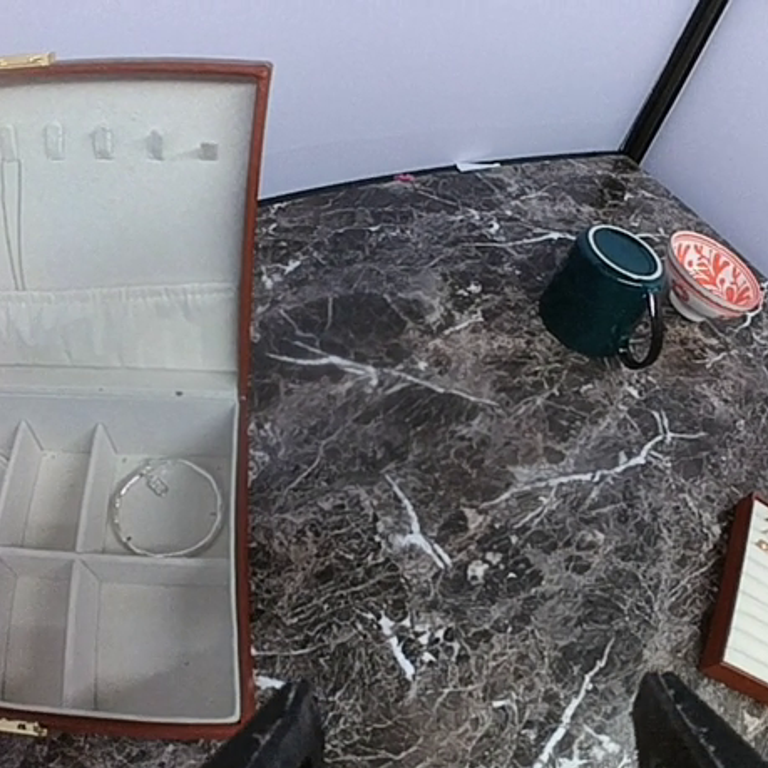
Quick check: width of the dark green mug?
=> About 9.6 cm.
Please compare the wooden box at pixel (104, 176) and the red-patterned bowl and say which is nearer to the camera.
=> The wooden box is nearer.
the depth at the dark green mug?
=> It's roughly 43.5 cm from the lens.
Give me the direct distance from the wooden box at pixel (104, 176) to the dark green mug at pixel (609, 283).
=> That's roughly 35.6 cm.
